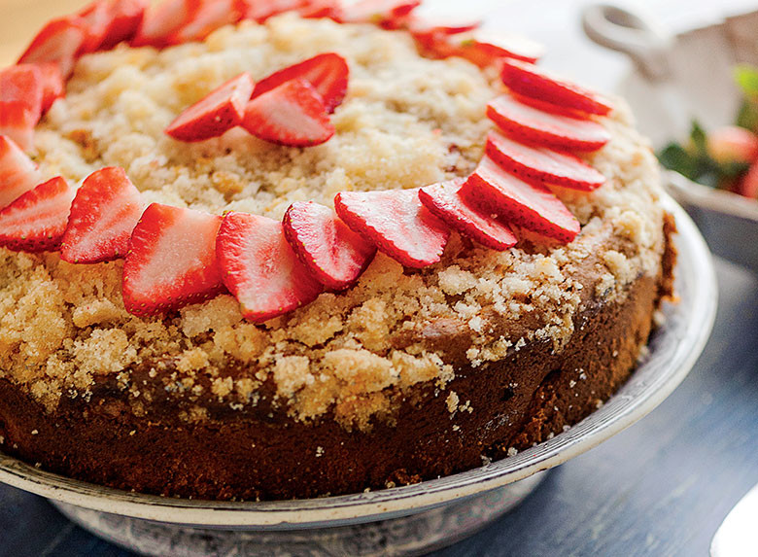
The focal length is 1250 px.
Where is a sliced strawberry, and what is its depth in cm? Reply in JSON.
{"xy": [545, 125], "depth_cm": 38.2}
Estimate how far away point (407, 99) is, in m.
0.399
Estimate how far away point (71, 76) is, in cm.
43.1
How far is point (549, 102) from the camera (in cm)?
39.7
